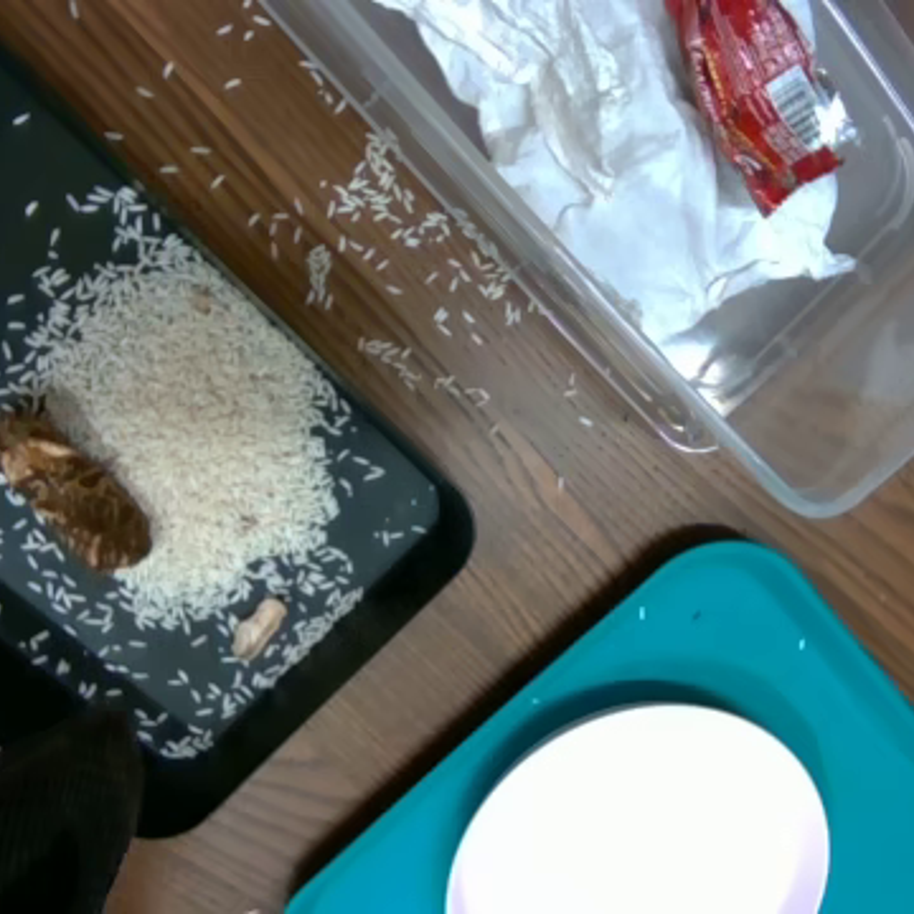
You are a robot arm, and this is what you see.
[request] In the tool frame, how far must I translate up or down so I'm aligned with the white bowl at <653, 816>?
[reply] 25.3 cm down
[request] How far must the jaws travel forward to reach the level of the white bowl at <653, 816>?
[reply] 20.8 cm
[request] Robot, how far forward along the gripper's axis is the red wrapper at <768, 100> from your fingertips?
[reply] 27.2 cm
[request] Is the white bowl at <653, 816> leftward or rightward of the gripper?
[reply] Right
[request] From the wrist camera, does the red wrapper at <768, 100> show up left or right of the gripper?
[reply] Right
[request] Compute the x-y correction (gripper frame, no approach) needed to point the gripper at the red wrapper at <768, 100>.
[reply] 8.7 cm to the right; 5.8 cm up
